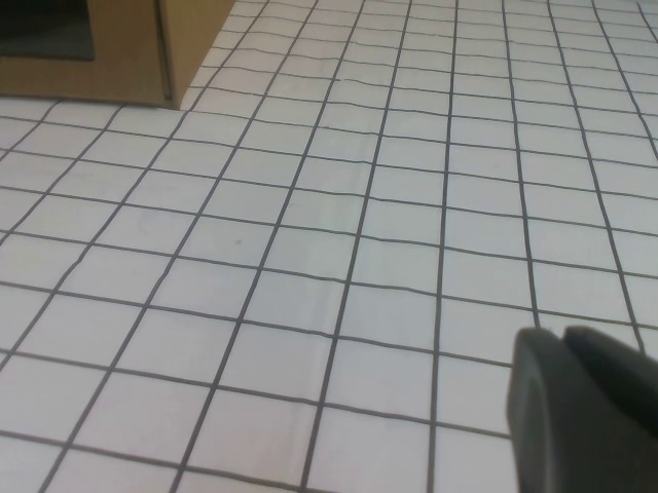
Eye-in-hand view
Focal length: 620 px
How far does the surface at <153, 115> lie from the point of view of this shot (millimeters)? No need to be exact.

453

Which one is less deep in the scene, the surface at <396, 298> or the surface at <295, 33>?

surface at <396, 298>

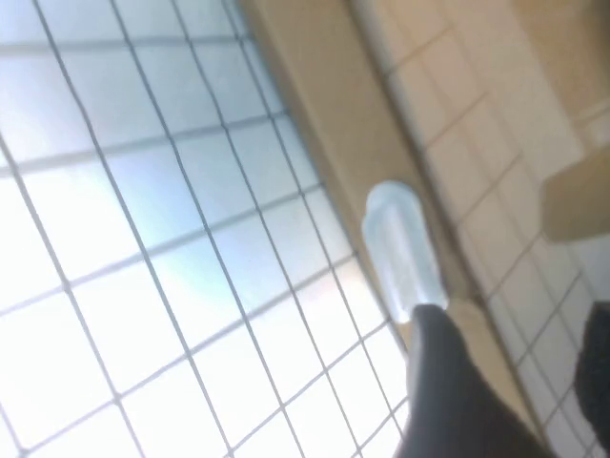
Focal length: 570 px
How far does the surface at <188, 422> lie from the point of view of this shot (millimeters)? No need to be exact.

263

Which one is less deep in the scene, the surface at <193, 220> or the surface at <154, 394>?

surface at <154, 394>

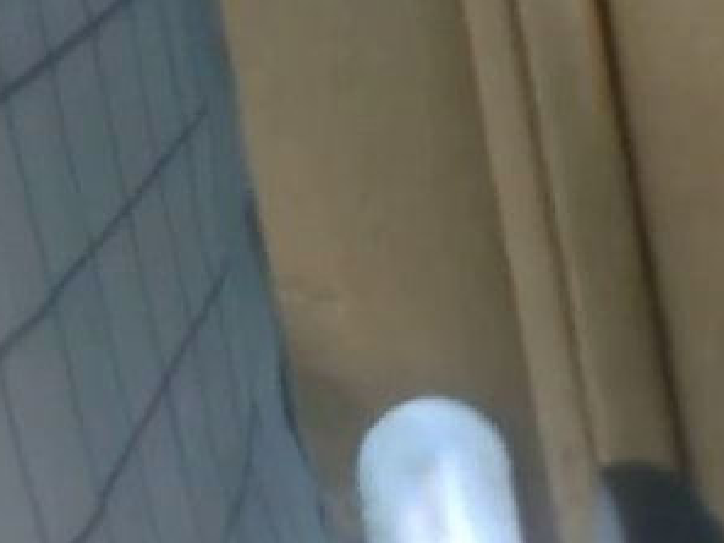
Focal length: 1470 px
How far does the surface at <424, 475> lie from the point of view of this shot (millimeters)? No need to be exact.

155

